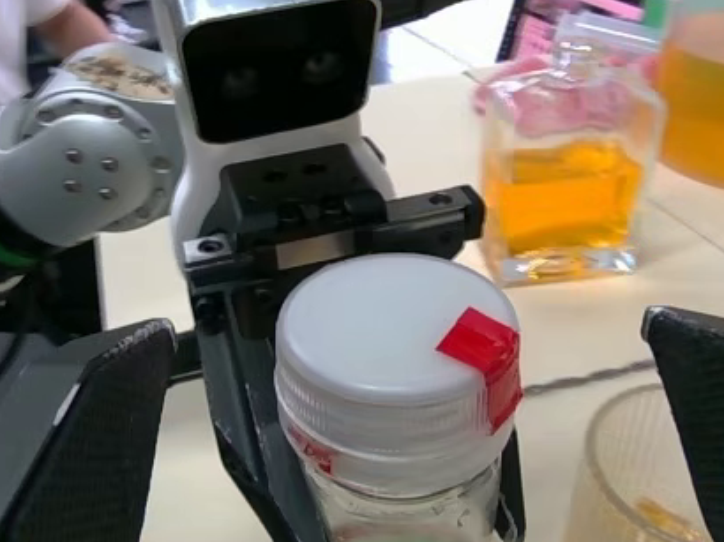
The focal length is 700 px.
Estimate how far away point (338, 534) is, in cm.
12.3
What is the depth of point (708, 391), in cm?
8.7
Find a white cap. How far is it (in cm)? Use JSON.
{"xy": [392, 417], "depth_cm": 9.2}
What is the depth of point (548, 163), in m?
0.40
